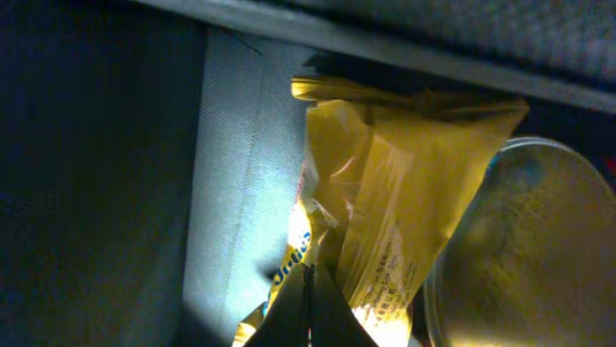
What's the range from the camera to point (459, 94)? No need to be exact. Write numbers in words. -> nine centimetres
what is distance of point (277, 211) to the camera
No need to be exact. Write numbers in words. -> twelve centimetres
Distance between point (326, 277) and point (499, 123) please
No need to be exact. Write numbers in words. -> six centimetres
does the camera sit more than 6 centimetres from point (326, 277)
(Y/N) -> Y
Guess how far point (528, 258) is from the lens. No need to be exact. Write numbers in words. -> eleven centimetres
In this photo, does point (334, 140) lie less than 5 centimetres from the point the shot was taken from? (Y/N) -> N
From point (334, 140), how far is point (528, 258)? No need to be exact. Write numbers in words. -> nine centimetres
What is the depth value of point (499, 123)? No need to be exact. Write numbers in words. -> eight centimetres
